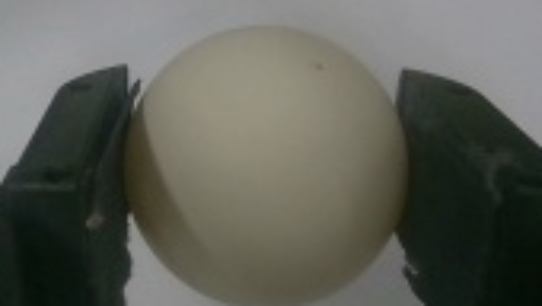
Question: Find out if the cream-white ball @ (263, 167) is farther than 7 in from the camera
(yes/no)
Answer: No

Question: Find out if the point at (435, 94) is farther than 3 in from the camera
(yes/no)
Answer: Yes

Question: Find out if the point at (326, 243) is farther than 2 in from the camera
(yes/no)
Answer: Yes

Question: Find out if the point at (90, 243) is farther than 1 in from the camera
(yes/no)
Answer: Yes

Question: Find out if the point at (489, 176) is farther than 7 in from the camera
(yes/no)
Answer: No

